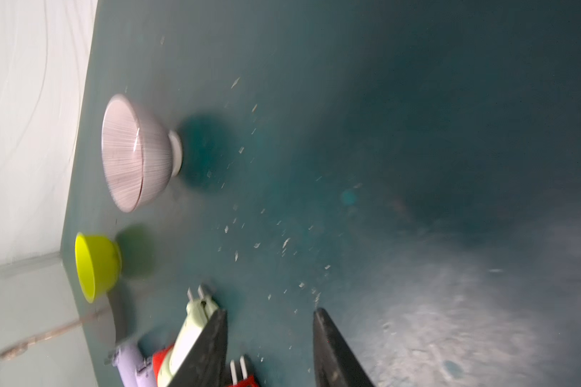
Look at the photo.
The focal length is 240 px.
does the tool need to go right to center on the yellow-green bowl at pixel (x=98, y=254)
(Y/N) N
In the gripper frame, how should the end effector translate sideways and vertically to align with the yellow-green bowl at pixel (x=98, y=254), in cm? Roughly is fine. Shift 29 centimetres left and 20 centimetres down.
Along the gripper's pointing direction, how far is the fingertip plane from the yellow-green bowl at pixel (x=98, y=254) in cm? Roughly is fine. It's 26 centimetres.
